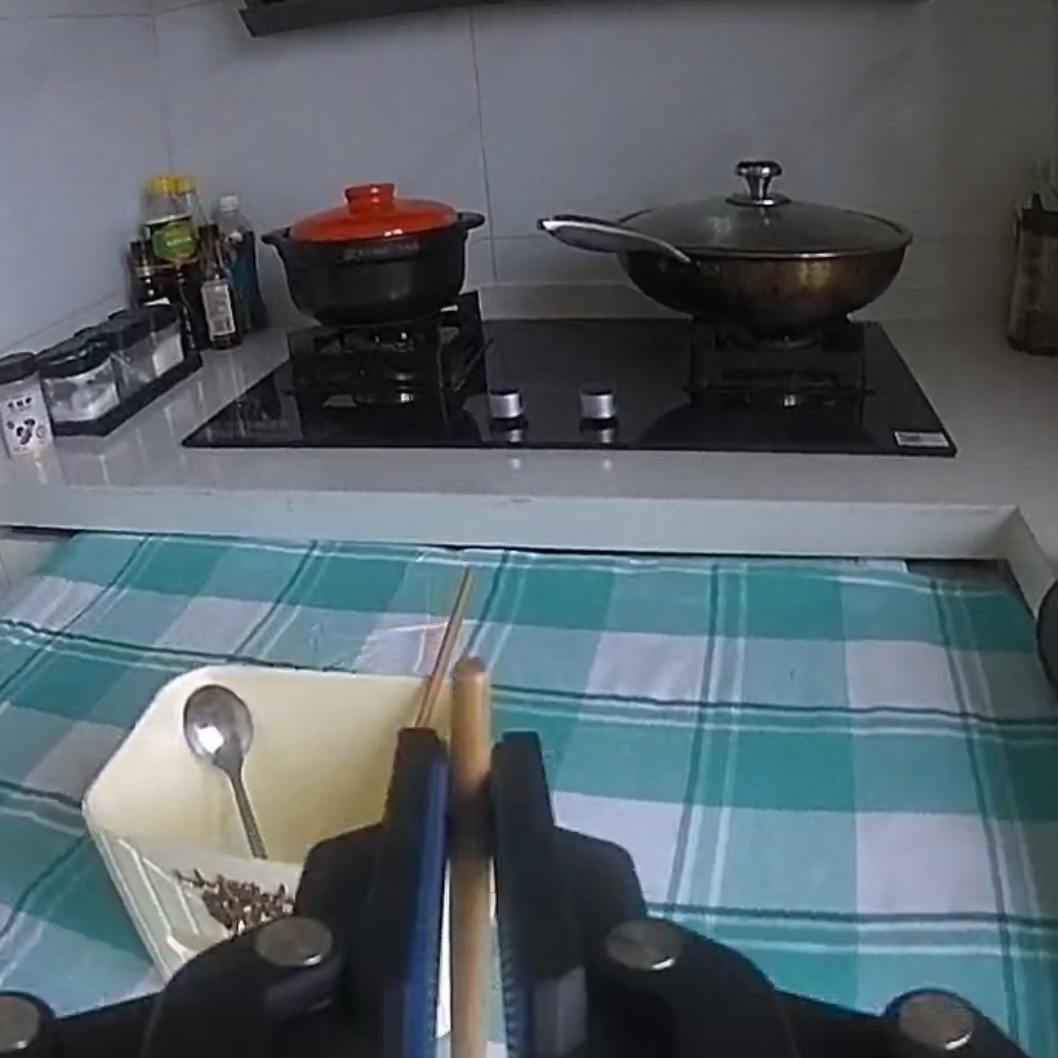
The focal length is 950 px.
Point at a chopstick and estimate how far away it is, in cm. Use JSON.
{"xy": [466, 834], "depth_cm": 11.1}
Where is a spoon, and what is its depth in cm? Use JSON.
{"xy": [219, 729], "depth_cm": 46.3}
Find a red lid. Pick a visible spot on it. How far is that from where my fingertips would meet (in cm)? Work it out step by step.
Where the fingertips would meet: pixel (469, 764), depth ≈ 12.9 cm
Red lid: pixel (372, 216), depth ≈ 99.0 cm
Ahead = object depth − fingertip depth = 99.0 − 12.9 = 86.1 cm
Right of the fingertips ≈ -9.8 cm
Down from the fingertips ≈ -34.9 cm
Straight-line distance = √(ahead² + right² + down²) = √(86.1² + (-9.8)² + (-34.9)²) = 93.4 cm
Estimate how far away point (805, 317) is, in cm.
85.7
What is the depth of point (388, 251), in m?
0.967
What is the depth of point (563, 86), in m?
1.162
